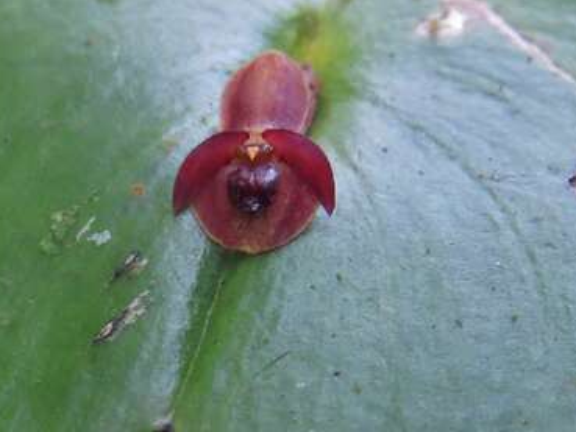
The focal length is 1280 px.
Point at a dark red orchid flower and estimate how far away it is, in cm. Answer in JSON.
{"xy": [259, 161], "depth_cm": 10.2}
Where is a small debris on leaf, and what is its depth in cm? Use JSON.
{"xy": [122, 320], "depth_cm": 9.4}
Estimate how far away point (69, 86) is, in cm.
10.9
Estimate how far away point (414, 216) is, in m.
0.096
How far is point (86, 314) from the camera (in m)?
0.095
